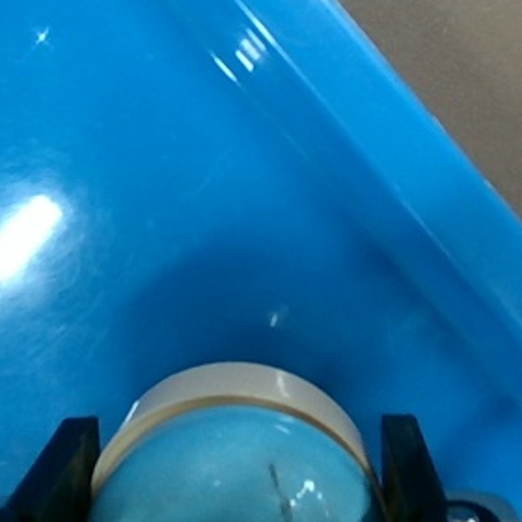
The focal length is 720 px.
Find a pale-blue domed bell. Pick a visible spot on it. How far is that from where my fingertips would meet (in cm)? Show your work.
Where the fingertips would meet: pixel (238, 446), depth ≈ 16.4 cm
Pale-blue domed bell: pixel (239, 504), depth ≈ 12.4 cm
Ahead = object depth - fingertip depth = 12.4 - 16.4 = -4.0 cm
Right of the fingertips ≈ 0.3 cm
Down from the fingertips ≈ -0.4 cm
Distance = √(ahead² + right² + down²) = √((-4.0)² + 0.3² + (-0.4)²) = 4.0 cm
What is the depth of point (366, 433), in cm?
16.6
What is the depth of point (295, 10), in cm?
12.7
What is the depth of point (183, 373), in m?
0.16
